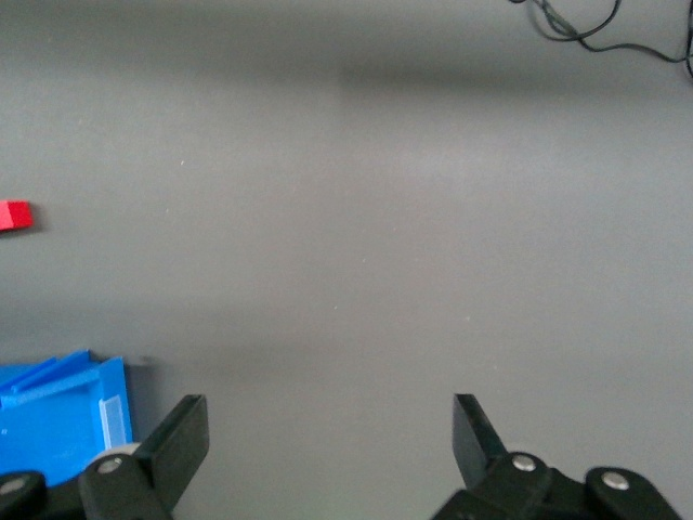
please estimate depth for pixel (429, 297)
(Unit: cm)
59.7 cm

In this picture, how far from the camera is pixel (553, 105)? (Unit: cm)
55.8 cm

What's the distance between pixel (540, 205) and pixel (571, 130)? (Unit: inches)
4.2 in

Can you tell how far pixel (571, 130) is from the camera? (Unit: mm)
563 mm

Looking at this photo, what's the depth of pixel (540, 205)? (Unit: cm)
57.7 cm

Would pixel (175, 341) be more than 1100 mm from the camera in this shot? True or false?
false

